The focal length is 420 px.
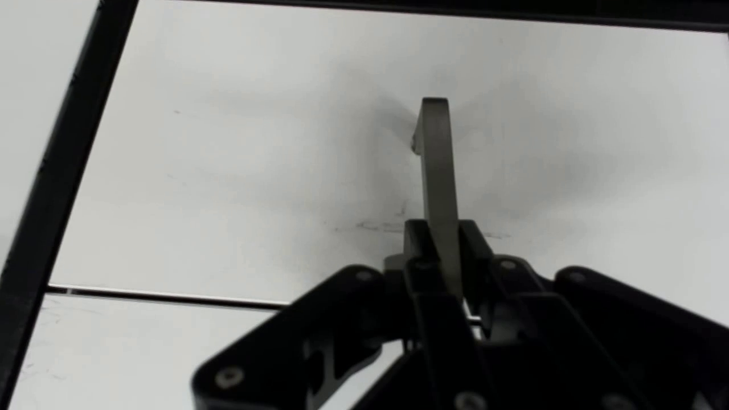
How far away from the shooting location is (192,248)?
7.44 inches

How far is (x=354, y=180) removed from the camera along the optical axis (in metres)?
0.20

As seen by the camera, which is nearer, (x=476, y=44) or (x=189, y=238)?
(x=189, y=238)

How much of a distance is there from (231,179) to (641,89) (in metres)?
0.21

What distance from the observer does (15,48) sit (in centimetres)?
22.5

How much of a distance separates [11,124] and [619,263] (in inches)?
11.85

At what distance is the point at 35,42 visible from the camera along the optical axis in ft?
0.74

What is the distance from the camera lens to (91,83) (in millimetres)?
217

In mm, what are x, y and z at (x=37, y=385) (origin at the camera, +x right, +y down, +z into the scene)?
(-134, 73, 170)

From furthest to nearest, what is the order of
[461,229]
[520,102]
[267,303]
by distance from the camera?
[520,102] > [267,303] > [461,229]

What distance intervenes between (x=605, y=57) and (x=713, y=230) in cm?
10.1

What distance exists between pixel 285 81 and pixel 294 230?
0.08m

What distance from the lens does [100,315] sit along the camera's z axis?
180 mm

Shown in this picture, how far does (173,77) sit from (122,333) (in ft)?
0.42

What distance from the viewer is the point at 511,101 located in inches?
8.45

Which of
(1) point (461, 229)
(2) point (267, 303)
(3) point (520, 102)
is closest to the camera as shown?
(1) point (461, 229)

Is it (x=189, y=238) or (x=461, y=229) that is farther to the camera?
(x=189, y=238)

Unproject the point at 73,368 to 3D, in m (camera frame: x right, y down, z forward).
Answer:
(-0.121, 0.067, 0.173)

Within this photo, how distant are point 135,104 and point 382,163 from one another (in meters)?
0.13

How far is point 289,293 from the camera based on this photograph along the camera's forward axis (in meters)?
0.18

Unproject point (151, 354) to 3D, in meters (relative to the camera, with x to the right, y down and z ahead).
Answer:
(-0.090, 0.062, 0.175)

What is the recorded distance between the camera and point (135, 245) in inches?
7.46

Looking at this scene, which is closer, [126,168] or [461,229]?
[461,229]
